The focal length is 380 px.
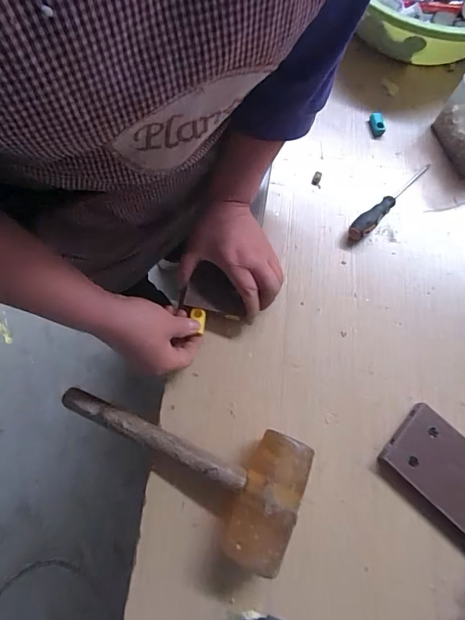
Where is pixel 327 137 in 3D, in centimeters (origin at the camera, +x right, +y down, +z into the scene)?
(14.8, -27.1, 57.3)

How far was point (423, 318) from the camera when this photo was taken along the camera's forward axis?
1.617 feet

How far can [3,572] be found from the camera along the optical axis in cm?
105.4

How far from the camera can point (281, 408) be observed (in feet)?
1.477

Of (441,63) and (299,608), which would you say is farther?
(441,63)

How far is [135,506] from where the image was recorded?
107.6 cm

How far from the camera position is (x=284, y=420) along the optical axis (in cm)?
44.4

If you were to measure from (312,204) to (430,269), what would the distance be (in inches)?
7.13

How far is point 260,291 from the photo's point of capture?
1.459 ft

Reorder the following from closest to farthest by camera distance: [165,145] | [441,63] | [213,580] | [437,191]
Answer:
1. [165,145]
2. [213,580]
3. [437,191]
4. [441,63]

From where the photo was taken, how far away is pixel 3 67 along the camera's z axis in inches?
6.36

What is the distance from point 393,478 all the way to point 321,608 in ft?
0.475

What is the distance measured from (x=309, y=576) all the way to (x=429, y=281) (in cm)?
36.9

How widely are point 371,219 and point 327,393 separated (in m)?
0.238

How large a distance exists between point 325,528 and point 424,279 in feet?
1.056

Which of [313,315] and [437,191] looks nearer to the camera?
[313,315]

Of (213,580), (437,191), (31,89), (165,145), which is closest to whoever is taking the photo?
(31,89)

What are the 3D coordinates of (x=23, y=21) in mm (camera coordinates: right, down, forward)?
(-91, -126, 150)

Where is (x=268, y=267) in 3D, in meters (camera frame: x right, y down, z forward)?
(0.042, -0.053, 0.445)

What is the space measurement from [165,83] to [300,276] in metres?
0.335

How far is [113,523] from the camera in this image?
1059 millimetres

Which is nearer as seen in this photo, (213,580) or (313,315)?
(213,580)

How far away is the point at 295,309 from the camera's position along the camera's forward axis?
0.491m
